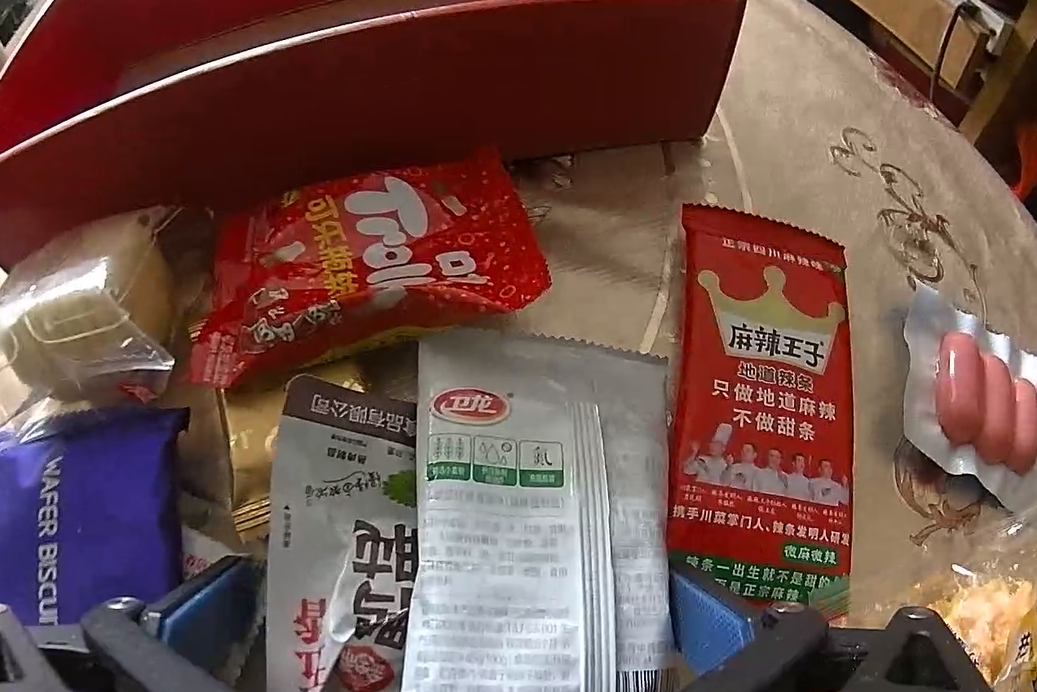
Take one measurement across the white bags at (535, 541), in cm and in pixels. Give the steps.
Physical span ≈ 5.3 cm
Edge pixels: (418, 534), (665, 549)
Span in the image = √((665 − 418)² + (549 − 534)²) = 247 px
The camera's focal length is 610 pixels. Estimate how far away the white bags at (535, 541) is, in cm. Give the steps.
Depth = focal length × physical span / span in the image = 610 × 5.3 / 247 = 13.1 cm
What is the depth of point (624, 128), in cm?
19.7
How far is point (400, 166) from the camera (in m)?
0.19
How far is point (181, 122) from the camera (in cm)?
15.0
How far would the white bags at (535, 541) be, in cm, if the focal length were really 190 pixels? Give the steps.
Depth = focal length × physical span / span in the image = 190 × 5.3 / 247 = 4.1 cm
